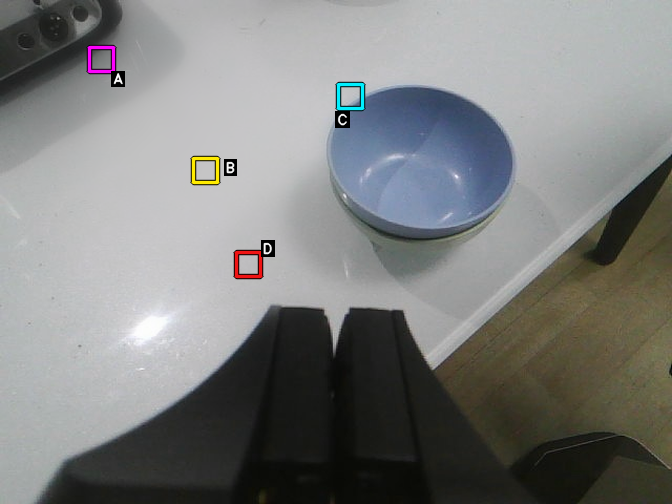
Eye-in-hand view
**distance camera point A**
56.0 cm

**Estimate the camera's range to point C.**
49.9 cm

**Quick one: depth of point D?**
41.0 cm

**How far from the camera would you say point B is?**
46.4 cm

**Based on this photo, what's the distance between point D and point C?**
19.8 cm

